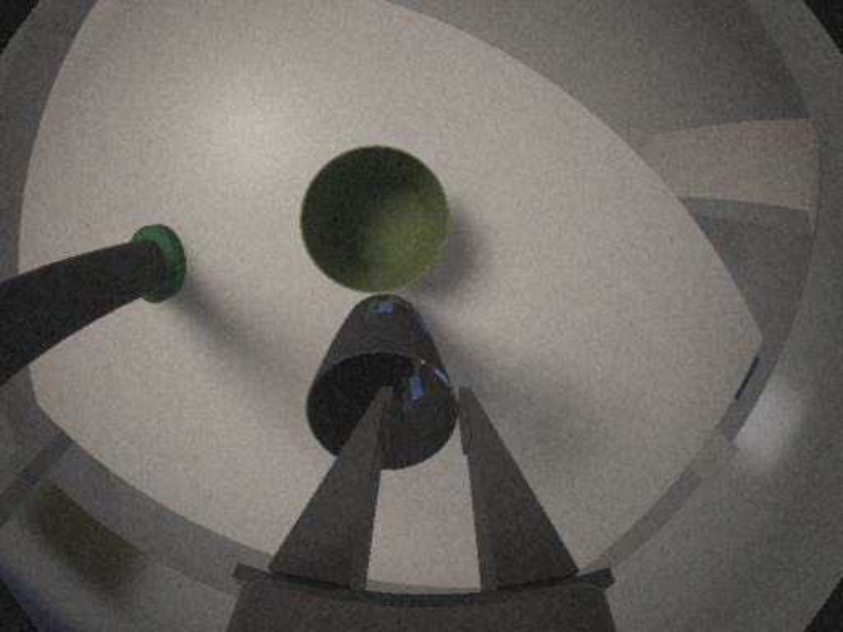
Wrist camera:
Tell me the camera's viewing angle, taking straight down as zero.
19°
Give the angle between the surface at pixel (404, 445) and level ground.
89°
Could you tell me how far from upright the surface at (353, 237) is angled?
89°
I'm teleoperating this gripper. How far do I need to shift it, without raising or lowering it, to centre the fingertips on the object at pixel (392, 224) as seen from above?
9.0 centimetres
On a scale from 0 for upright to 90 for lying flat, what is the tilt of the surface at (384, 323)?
2°
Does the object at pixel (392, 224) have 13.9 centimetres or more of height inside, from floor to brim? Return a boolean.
False
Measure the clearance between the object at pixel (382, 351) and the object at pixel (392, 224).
1.8 centimetres
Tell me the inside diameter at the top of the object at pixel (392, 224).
10.0 centimetres
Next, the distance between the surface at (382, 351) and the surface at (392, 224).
15.6 centimetres
